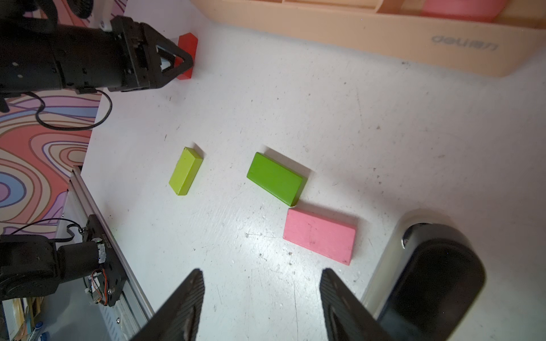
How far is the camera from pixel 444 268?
0.305ft

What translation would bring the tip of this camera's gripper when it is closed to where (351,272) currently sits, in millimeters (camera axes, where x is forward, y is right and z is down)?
(70, 75, 32)

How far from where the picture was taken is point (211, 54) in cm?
28.1

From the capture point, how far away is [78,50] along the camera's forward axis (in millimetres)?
196

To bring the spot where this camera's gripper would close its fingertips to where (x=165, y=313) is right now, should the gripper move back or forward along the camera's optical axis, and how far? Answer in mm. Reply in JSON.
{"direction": "back", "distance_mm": 29}

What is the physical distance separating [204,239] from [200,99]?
0.614ft

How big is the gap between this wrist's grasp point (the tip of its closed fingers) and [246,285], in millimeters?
145

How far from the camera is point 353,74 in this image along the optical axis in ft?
0.585

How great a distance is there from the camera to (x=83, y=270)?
0.349m

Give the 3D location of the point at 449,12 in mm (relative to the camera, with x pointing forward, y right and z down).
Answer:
(125, 121, -96)

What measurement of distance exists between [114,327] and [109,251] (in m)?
0.122

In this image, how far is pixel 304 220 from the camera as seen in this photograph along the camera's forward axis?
17.6 cm

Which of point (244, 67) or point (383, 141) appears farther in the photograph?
point (244, 67)

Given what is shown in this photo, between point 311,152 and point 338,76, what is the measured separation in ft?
0.239

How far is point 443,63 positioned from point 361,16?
66 mm

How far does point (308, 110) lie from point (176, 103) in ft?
0.750

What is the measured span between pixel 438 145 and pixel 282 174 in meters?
0.124

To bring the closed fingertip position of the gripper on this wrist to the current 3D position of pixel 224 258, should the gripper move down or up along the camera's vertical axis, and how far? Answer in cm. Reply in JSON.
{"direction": "down", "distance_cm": 5.2}

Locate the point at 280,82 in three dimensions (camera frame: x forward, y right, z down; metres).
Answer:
(0.218, 0.018, -0.093)

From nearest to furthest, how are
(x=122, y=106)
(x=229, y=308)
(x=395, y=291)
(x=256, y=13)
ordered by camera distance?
(x=395, y=291)
(x=256, y=13)
(x=229, y=308)
(x=122, y=106)

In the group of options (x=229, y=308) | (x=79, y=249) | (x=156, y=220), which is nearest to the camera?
(x=229, y=308)

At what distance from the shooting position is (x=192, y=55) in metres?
0.297

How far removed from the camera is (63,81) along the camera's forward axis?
0.640 ft

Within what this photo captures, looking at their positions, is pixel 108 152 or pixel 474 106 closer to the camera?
pixel 474 106

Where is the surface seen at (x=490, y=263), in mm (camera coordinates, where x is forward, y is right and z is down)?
(126, 149, 57)

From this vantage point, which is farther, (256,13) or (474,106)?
(256,13)

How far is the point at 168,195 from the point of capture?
305 millimetres
